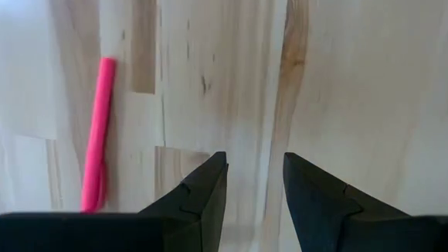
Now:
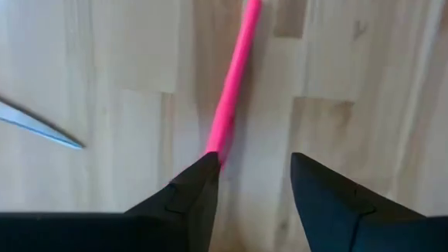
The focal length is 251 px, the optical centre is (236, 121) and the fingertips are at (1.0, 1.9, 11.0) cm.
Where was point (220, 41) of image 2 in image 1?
[86, 95]
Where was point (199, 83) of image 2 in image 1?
[75, 131]
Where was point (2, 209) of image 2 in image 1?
out of view
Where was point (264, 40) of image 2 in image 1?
[122, 95]
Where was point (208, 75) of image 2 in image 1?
[81, 124]
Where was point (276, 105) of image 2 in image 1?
[141, 152]
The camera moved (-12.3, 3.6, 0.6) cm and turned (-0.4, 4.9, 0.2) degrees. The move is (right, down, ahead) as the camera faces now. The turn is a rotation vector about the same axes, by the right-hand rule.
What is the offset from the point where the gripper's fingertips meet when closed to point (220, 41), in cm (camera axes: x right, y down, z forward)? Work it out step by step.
Match in image 1: (86, 95)
Lens distortion: small
With the camera's turn undone = (86, 95) rotated by (0.4, -4.9, -0.2) degrees = (55, 92)
Shift in x = 55 - 220 = -165 px
Pixels from centre = 55 - 236 = -181 px
Depth = (focal length · move right - pixels from centre · move ahead) / shift = (251 · (-12.3) - (-181) · 0.6) / (-165) = (-3087.3 - (-108.6)) / (-165) = -2978.7 / (-165) = 18.1 cm
Right of the camera = (x - centre x) · depth / focal length = (220 - 236) · 18.1 / 251 = -1.2 cm
Down from the camera = (y - centre y) · depth / focal length = (41 - 121) · 18.1 / 251 = -5.8 cm
Offset = (right, down, depth) - fingertips = (-1.2, -5.8, 18.1) - (1.0, 1.9, 11.0) = (-2.2, -7.7, 7.1) cm
Would closing now pinch that exact spot? no
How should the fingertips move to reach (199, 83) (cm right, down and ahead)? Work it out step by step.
Match in image 1: (75, 131)
Lens distortion: small
With the camera's turn undone = (75, 131) rotated by (0.4, -4.9, -0.2) degrees = (43, 130)
Shift in x = 43 - 199 = -156 px
Pixels from centre = 43 - 236 = -193 px
Depth = (focal length · move right - pixels from centre · move ahead) / shift = (251 · (-12.3) - (-193) · 0.6) / (-156) = (-3087.3 - (-115.8)) / (-156) = -2971.5 / (-156) = 19.0 cm
Right of the camera = (x - centre x) · depth / focal length = (199 - 236) · 19.0 / 251 = -2.8 cm
Down from the camera = (y - centre y) · depth / focal length = (83 - 121) · 19.0 / 251 = -2.9 cm
Offset = (right, down, depth) - fingertips = (-2.8, -2.9, 19.0) - (1.0, 1.9, 11.0) = (-3.8, -4.8, 8.0) cm
Would closing now pinch that exact spot? no
